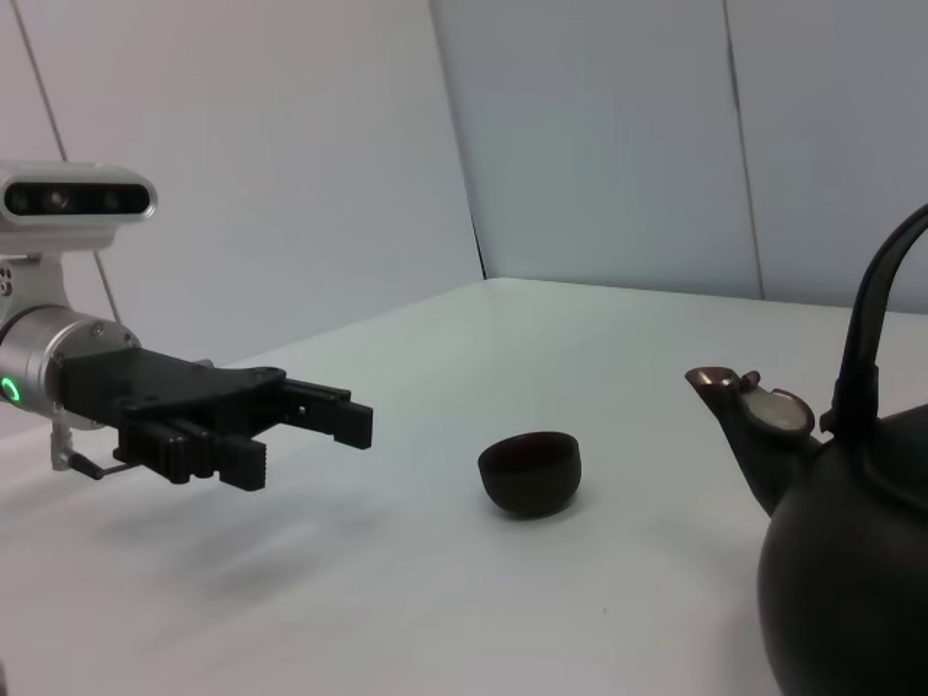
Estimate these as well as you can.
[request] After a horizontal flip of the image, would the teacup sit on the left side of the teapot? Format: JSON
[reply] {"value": "no"}
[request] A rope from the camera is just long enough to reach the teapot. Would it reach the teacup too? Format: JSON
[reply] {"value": "no"}
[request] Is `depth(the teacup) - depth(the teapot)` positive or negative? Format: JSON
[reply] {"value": "positive"}
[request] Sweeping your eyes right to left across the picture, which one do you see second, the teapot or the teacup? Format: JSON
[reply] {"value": "the teacup"}
